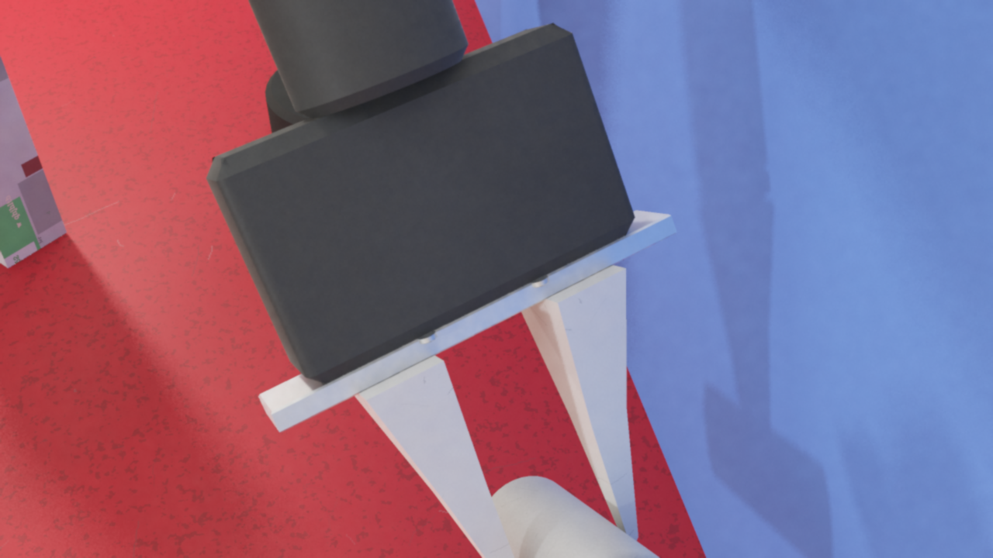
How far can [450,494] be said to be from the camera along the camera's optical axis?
0.269 m

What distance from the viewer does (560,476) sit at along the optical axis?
44.1 cm

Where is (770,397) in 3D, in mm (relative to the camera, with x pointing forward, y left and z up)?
(327, -88, -38)

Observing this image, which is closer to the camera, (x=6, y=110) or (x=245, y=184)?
(x=245, y=184)

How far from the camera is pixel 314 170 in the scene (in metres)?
0.240

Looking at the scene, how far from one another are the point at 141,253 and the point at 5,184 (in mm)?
74

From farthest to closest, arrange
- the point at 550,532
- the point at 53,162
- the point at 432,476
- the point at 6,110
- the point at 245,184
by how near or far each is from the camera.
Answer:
the point at 53,162 > the point at 6,110 > the point at 550,532 > the point at 432,476 > the point at 245,184

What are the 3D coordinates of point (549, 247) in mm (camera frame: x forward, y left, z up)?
(266, -14, 8)

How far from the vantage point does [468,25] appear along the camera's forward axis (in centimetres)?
72.3

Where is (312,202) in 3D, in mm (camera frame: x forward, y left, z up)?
(241, 44, 18)

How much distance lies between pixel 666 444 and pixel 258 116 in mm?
344

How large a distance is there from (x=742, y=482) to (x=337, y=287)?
18.5 cm

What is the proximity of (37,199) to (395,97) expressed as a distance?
356 millimetres

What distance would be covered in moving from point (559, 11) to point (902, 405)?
32.2 centimetres

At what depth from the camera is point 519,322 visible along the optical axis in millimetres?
509

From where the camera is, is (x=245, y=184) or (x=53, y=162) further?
(x=53, y=162)

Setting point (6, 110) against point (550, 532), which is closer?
point (550, 532)

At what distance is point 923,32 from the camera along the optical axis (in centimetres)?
22.0

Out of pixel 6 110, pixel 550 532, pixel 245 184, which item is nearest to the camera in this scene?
pixel 245 184

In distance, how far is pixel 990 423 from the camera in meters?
0.216

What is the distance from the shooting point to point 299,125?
244 mm

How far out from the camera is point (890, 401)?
10.03 inches

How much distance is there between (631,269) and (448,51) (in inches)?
9.22
